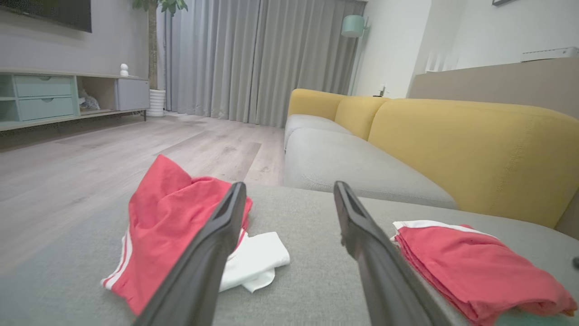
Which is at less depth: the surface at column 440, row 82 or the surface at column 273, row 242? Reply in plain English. The surface at column 273, row 242, by the look of it.
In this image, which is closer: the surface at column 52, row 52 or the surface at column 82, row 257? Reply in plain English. Going with the surface at column 82, row 257.
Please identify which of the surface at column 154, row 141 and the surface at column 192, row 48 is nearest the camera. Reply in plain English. The surface at column 154, row 141, it seems.
